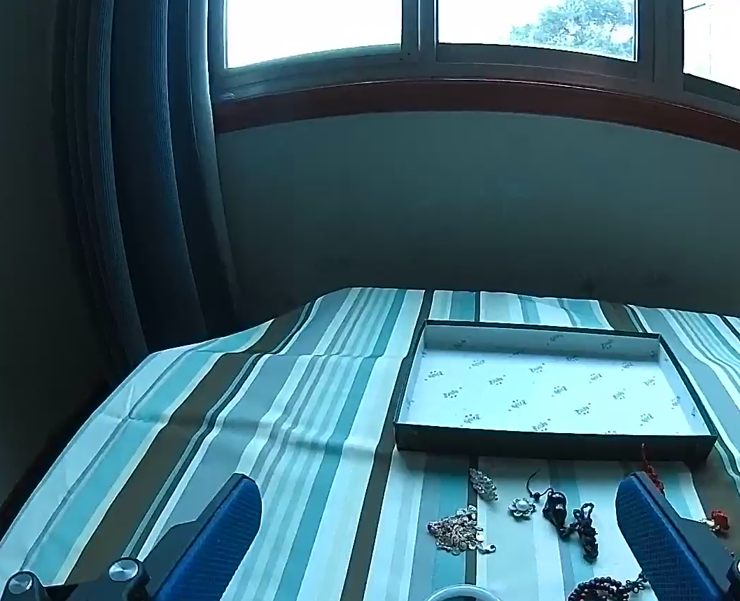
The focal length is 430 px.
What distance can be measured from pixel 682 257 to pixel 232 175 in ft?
3.660

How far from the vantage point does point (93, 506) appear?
1.144 ft

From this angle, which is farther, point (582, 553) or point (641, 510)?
point (582, 553)

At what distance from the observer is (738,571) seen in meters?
0.046

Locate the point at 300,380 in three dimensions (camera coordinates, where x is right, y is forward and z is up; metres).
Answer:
(-0.088, 0.530, -0.098)

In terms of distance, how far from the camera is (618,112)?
0.746 m

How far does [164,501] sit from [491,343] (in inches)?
17.41

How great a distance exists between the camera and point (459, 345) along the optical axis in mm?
564

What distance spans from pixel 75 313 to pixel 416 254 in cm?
89.0

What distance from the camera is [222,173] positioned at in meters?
1.012

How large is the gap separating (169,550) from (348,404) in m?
0.410

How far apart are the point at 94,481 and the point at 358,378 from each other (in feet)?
1.148

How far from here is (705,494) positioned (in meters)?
0.282

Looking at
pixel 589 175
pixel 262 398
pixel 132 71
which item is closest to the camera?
pixel 262 398

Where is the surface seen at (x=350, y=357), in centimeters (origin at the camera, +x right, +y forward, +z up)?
(-2.6, 56.5, -7.5)

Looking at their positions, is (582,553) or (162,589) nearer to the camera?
(162,589)

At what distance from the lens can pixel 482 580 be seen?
262mm

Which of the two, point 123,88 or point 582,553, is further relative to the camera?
point 123,88

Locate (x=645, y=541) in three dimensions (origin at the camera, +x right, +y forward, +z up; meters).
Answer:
(0.065, 0.076, -0.058)

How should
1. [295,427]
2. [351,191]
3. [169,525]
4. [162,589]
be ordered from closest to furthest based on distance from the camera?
[162,589], [169,525], [295,427], [351,191]

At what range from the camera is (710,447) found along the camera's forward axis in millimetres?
312

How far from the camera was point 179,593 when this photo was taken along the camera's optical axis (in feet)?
0.215

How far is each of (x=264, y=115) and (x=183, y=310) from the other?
1.573 ft
